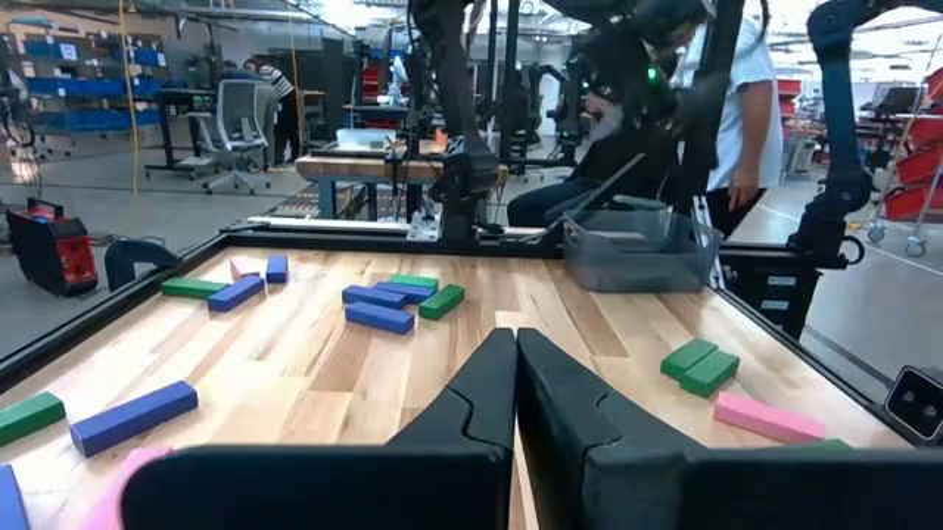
Would the gripper have to move left or right to meet the pink block at <744, 412>?
=> right
The purple block at <136, 417> sits on which side of the fingers, left or right?
=> left
wrist camera: gripper needs up or down to point at the pink block at <744, 412>?
=> down
